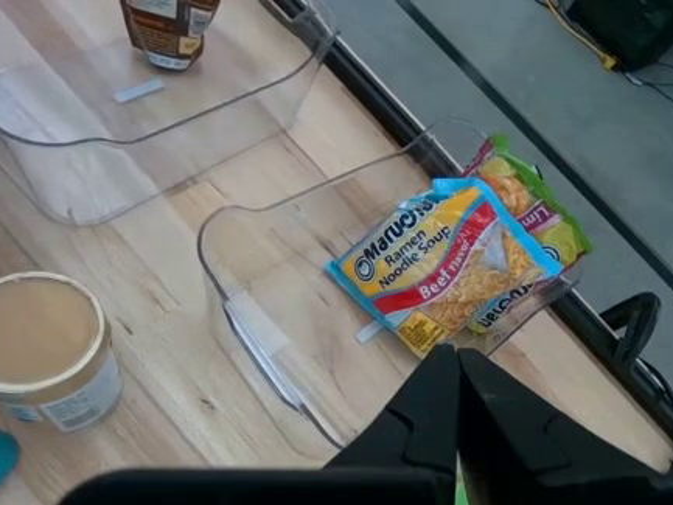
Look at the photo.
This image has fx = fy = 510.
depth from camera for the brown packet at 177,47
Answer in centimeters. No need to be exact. 43 cm
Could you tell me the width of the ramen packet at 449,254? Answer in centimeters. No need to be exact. 13 cm
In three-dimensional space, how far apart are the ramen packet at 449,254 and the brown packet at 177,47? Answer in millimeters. 296 mm
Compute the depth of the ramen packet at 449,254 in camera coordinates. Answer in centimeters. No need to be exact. 37 cm
